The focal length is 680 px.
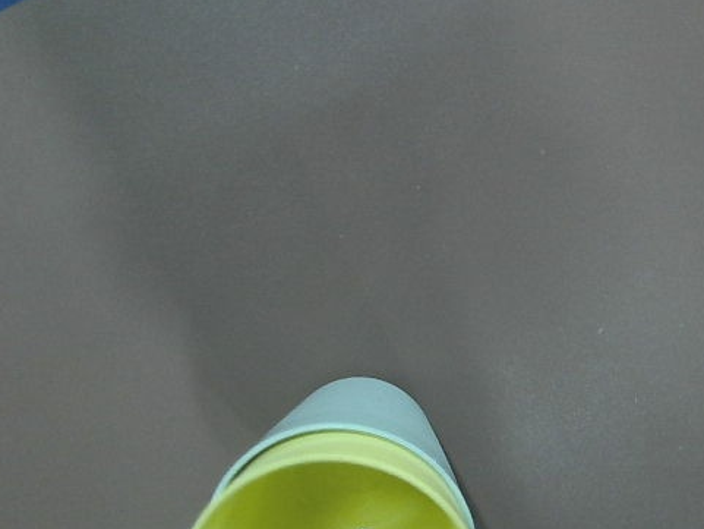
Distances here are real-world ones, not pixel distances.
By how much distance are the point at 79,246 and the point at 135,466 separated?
0.091 m

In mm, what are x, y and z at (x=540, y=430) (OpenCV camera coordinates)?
(76, 66, 265)

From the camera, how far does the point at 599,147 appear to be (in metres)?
0.254

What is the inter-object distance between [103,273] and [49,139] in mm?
55

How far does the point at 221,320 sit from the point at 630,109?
17.8 cm

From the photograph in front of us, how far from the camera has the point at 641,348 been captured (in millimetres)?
259

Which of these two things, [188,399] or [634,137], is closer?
[634,137]

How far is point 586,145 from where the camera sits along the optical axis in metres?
0.255

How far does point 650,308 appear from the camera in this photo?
0.846ft

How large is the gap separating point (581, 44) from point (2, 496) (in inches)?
11.51

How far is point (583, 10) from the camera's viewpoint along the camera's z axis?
0.251 meters

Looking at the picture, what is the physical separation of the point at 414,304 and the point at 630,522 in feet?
0.412

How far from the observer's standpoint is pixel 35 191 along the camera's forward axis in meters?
0.273

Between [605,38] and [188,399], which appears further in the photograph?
[188,399]

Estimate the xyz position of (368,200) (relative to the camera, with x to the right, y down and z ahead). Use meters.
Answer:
(0.006, -0.025, 0.263)

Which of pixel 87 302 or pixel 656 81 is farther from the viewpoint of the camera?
pixel 87 302

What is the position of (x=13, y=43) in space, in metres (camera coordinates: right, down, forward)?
(-0.129, -0.085, 0.268)

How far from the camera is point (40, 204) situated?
27.3 centimetres

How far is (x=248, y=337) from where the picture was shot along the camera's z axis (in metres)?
0.271

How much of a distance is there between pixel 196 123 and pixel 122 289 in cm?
7.1

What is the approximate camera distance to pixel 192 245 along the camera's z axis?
0.885ft
